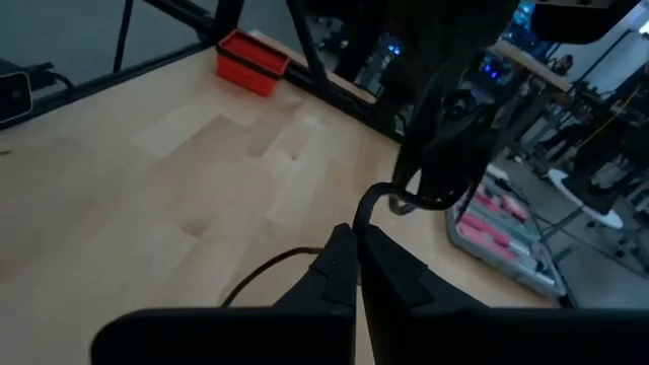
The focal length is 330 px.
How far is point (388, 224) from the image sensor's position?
1.519 ft

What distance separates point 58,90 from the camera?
351mm

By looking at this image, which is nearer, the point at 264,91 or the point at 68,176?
the point at 68,176

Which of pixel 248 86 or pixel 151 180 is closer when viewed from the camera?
pixel 151 180

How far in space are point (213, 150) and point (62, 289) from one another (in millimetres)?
217

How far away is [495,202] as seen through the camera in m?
0.642

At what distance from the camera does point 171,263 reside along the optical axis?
27.8 cm

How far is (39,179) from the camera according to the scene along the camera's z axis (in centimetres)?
27.6

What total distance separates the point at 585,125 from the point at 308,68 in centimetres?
394.5

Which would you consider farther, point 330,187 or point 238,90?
point 238,90

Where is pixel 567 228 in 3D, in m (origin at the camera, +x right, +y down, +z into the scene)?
(2.244, 0.416, 3.056)

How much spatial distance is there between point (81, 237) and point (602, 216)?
196.3 centimetres

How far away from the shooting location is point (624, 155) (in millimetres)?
1491

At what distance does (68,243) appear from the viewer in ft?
0.821

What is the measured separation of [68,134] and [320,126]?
36.2cm

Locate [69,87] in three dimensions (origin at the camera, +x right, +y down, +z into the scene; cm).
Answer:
(-28.9, -10.8, 36.7)

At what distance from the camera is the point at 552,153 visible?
3646mm
